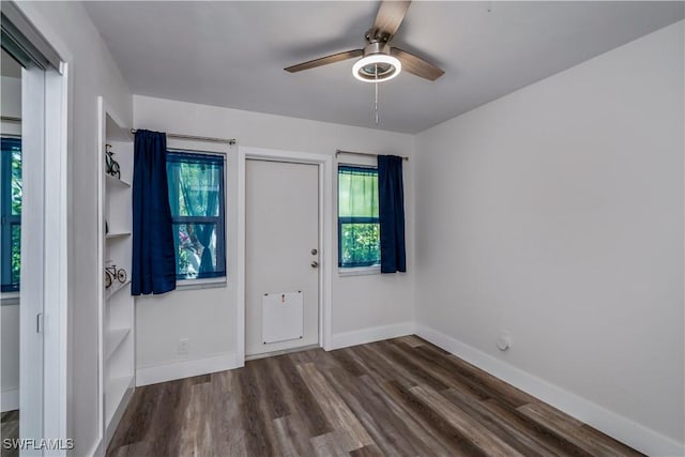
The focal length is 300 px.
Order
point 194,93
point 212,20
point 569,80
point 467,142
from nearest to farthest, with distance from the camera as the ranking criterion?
point 212,20
point 569,80
point 194,93
point 467,142

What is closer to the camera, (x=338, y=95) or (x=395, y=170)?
(x=338, y=95)

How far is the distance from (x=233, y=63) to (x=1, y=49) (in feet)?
4.10

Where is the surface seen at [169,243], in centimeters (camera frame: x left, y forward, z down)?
(145, 252, 13)

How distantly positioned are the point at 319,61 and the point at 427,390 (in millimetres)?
2530

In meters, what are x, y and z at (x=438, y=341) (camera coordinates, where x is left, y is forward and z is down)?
(-1.06, 3.34, 1.26)

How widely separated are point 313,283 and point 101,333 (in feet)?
6.34

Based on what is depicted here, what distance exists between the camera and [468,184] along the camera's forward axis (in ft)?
9.82

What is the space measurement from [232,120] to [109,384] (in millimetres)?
2397

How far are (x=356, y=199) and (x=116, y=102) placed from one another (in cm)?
227

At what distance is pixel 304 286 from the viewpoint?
330 cm

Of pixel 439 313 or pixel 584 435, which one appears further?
pixel 439 313

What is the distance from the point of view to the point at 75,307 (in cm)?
143

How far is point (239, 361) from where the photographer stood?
2871 mm

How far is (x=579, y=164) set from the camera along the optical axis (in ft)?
6.89

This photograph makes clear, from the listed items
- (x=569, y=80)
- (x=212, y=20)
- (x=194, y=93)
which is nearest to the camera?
(x=212, y=20)

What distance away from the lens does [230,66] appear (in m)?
2.13

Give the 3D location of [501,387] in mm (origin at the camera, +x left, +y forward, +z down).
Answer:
(-1320, 2500, 1325)

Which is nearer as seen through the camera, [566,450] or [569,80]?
[566,450]

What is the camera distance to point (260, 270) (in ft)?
10.2

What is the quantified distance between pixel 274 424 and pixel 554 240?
7.93ft

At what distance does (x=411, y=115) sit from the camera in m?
3.06

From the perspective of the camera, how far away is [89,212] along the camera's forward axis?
64.0 inches
